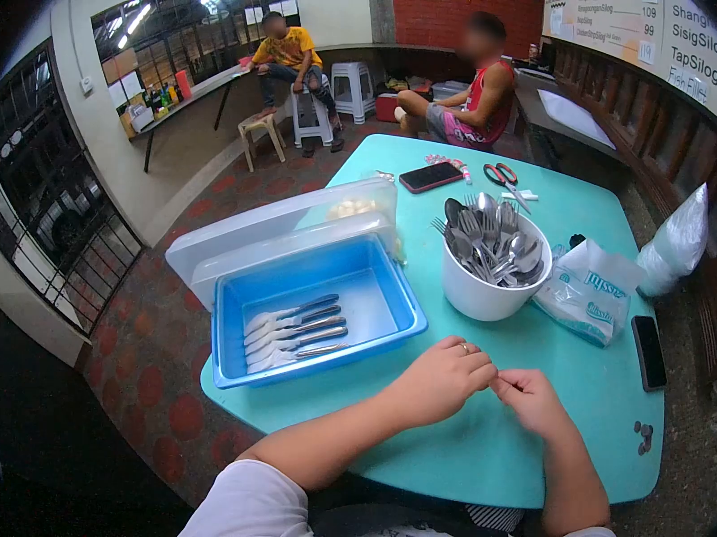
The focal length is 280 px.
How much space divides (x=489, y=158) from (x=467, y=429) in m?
0.73

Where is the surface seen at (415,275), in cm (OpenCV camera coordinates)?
(10.6, 1.2, 50.8)

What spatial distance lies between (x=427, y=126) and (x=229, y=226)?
1275mm

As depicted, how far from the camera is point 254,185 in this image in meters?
2.08

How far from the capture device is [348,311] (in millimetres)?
476

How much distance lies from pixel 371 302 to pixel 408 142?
58.2cm

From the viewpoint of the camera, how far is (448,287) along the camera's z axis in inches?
16.90

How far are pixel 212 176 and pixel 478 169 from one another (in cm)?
222.8

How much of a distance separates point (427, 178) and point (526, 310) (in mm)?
420

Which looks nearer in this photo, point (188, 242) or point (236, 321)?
point (188, 242)

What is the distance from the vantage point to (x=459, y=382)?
0.24 m

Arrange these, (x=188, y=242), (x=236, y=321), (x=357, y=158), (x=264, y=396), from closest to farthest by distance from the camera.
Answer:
(x=188, y=242) < (x=264, y=396) < (x=236, y=321) < (x=357, y=158)

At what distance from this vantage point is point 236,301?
1.493 feet

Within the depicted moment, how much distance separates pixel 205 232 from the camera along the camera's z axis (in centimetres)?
29.2

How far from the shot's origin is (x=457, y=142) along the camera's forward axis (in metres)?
1.21

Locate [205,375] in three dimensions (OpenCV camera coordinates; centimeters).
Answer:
(-26.8, 18.2, 39.9)

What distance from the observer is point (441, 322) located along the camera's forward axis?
440 mm

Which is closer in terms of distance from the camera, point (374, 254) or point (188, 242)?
point (188, 242)

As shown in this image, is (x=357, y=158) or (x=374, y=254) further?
(x=357, y=158)

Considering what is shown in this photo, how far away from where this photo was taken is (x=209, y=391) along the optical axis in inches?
15.05

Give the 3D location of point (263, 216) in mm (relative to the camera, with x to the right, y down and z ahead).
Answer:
(-109, -61, 302)

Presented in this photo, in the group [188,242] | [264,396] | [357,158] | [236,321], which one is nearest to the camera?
[188,242]

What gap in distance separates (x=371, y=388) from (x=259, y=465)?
0.20 meters
